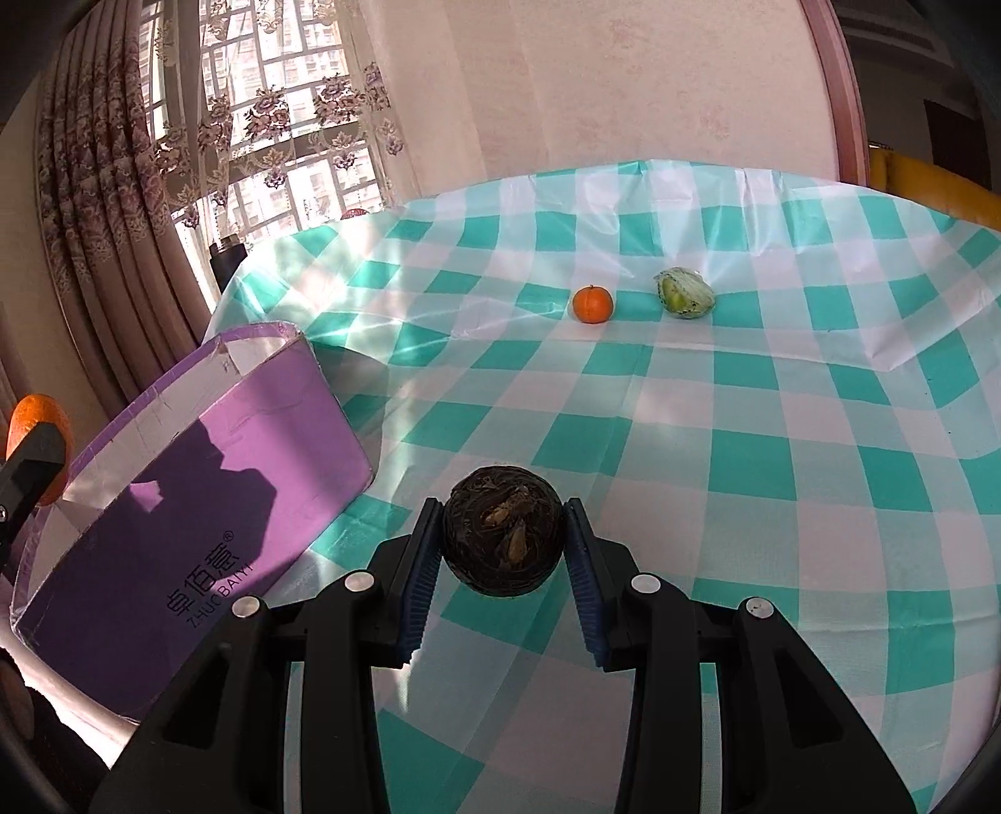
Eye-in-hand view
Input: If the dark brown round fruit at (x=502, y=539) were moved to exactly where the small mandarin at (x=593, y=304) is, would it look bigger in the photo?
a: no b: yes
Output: a
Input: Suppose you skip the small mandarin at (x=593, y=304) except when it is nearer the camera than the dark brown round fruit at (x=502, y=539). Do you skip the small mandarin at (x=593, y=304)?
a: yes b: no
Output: a
